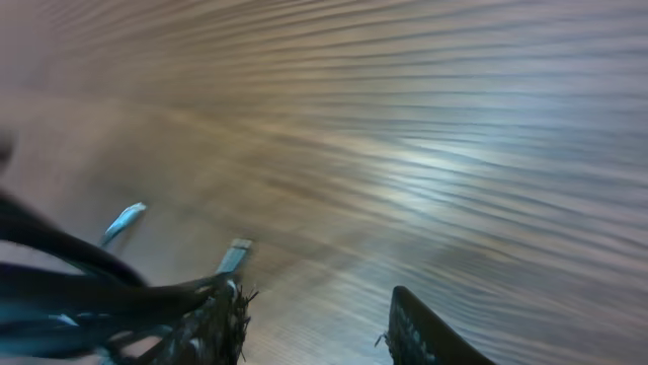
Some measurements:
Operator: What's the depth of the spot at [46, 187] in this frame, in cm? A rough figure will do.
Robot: 34 centimetres
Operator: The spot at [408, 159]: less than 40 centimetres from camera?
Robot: yes
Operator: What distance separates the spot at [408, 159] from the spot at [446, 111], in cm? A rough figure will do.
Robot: 3 centimetres
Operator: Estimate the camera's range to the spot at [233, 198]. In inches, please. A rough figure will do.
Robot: 9 inches
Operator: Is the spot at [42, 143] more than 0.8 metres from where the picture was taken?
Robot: no
